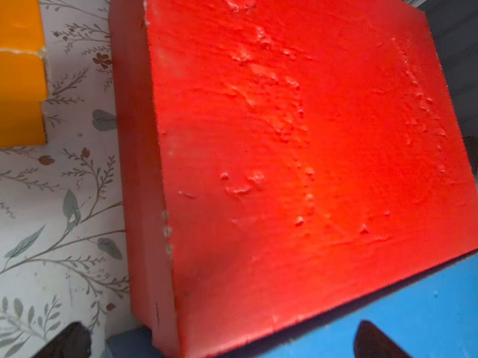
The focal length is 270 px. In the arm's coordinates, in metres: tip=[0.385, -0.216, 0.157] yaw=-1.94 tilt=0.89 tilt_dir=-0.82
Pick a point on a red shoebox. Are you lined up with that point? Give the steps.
Red shoebox: pixel (299, 184)
Going straight down, the gripper lands at: (191, 323)
Error right in the image ≈ 0.066 m
Error up in the image ≈ 0.065 m
Image right, in the arm's axes = (cos(yaw), sin(yaw)) = (cos(-1.94), sin(-1.94)) = (-0.361, -0.933)
Image up, in the arm's axes = (-sin(yaw), cos(yaw)) = (0.933, -0.361)
Move = error right * image right + error up * image up = 0.066 * (-0.361, -0.933) + 0.065 * (0.933, -0.361) = (0.037, -0.085) m
New position = tip + move = (0.385, -0.216) + (0.037, -0.085) = (0.422, -0.301) m
Distance to move = sqrt(0.037^2 + (-0.085)^2) = 0.093 m
Lined up (within 0.02 m)? 0.093 >= 0.02, so no
